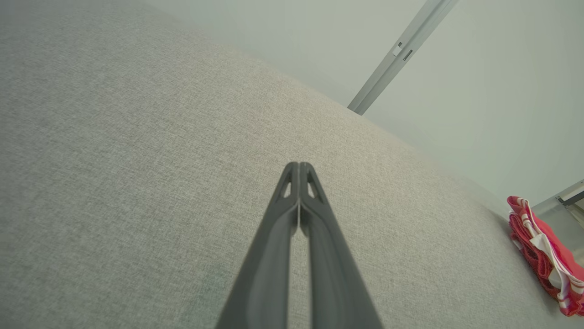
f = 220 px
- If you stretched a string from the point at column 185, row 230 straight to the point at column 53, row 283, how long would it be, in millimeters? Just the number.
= 75
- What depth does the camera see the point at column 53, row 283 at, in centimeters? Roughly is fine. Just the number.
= 12
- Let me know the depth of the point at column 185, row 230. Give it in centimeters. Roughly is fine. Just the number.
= 16
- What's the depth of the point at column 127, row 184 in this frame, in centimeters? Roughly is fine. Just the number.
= 16
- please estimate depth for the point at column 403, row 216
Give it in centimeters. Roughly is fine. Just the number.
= 28
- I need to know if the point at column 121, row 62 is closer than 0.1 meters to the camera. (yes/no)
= no
